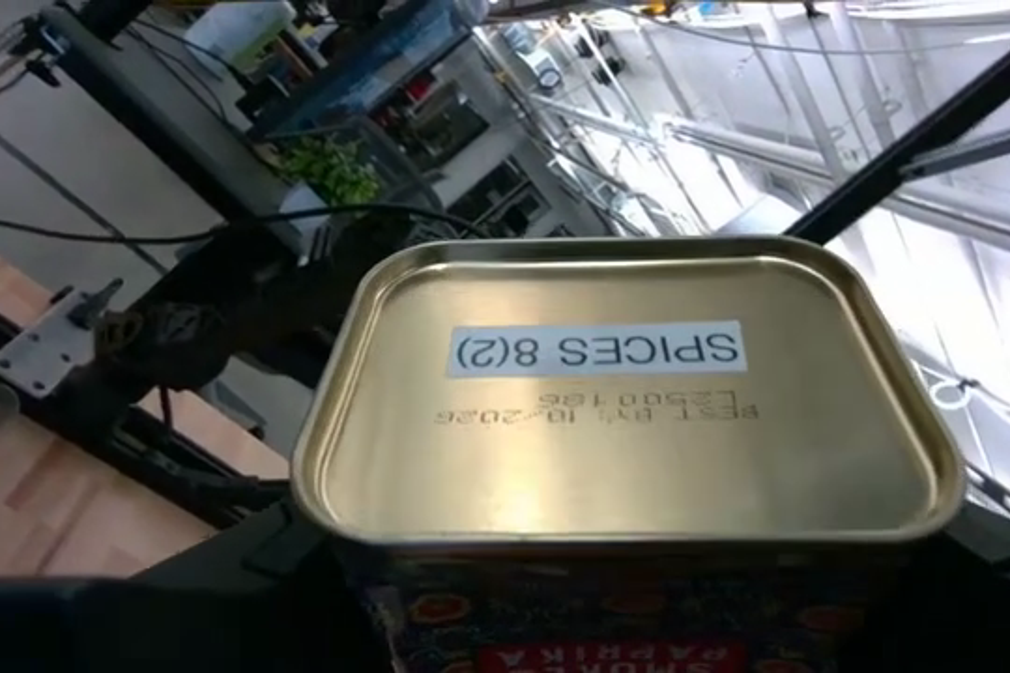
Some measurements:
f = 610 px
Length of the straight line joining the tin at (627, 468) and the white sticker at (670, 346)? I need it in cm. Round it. 2 centimetres.
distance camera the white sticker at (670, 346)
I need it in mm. 77 millimetres.
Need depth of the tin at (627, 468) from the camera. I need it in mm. 68 millimetres.
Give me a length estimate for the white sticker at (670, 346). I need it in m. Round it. 0.04 metres.
